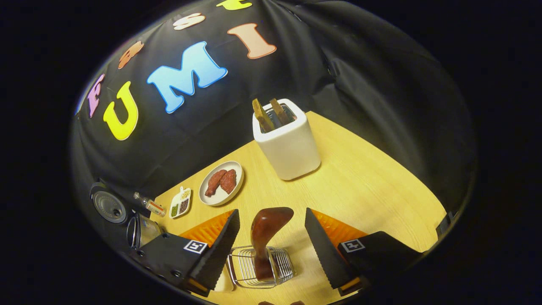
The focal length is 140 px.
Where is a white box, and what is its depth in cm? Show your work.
Pixel: (288, 144)
Edges: (260, 148), (311, 128)
Size in the image = sqrt((311 - 260)^2 + (148 - 128)^2) = 55 px
Physical size: about 10.4 cm
Depth = focal length * physical size / size in the image = 140 * 10.4 / 55 = 26.5 cm
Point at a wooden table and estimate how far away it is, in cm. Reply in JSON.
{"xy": [372, 190], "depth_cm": 21.0}
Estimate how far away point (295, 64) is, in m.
0.534
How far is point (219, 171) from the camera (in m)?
0.486
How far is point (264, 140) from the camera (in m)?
0.243
